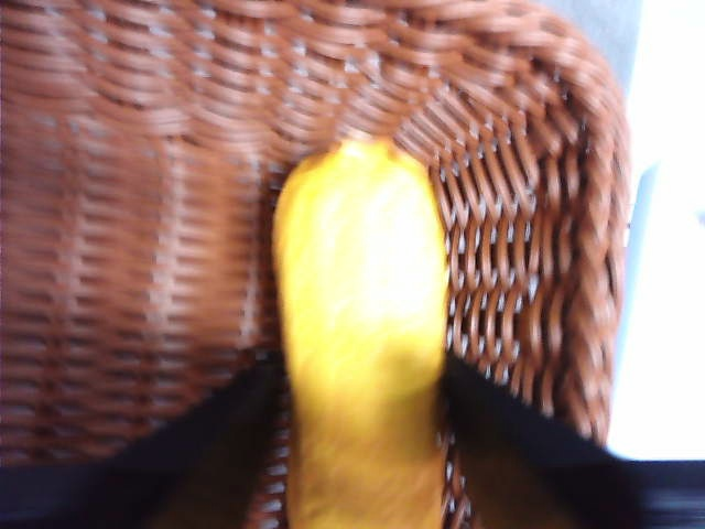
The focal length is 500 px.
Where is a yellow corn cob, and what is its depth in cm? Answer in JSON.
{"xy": [362, 320], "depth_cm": 11.2}
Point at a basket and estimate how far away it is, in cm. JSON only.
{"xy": [133, 220], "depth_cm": 13.8}
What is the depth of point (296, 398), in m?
0.114
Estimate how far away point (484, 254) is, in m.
0.154
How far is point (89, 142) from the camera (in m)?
0.132
